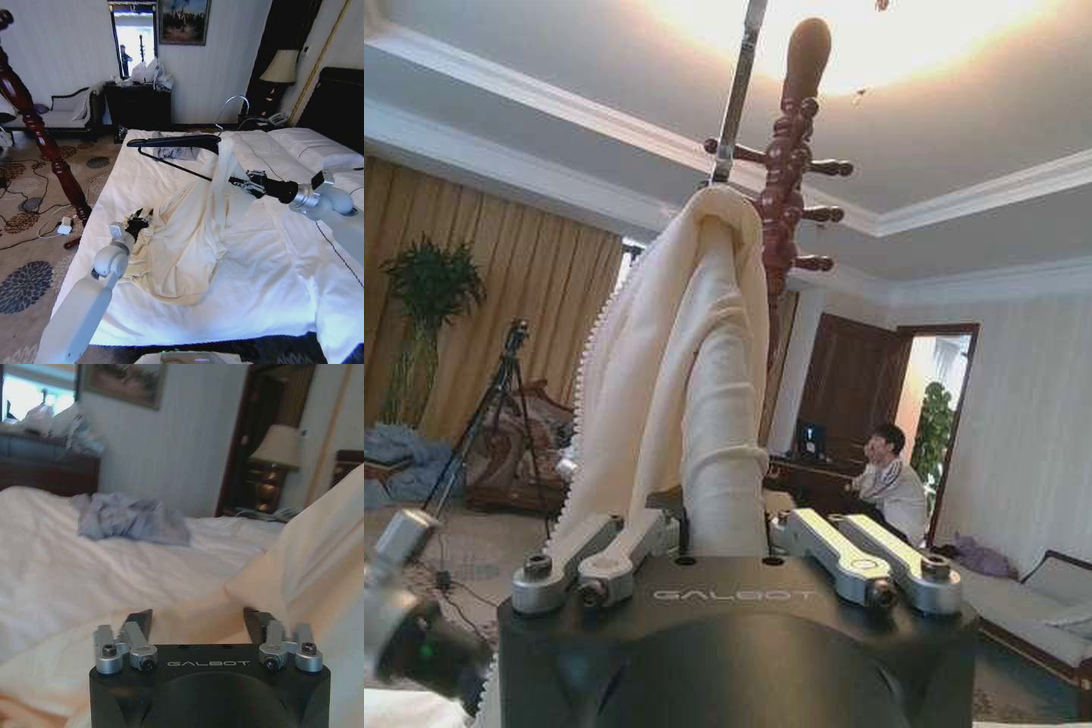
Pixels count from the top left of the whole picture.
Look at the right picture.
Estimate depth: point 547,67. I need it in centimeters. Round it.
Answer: Somewhere near 297 cm.
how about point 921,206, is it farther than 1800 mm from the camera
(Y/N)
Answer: Y
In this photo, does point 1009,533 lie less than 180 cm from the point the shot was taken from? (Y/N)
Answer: N
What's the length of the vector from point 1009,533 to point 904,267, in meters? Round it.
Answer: It's about 2.10 m.
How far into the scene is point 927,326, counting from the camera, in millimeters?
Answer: It's about 5007 mm away.
